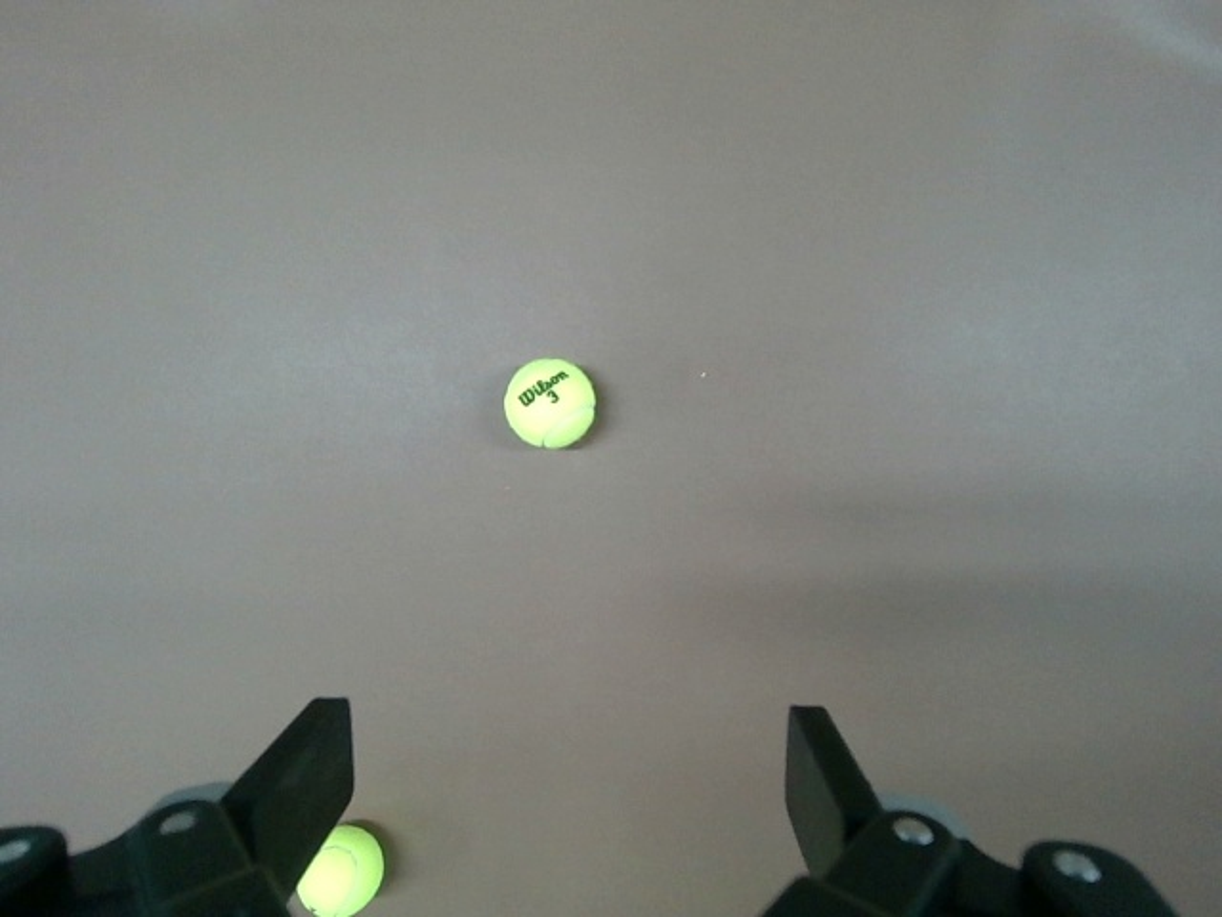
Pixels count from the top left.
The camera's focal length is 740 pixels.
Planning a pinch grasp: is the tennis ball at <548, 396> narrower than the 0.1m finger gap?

yes

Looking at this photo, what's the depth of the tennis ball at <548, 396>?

Approximately 541mm.

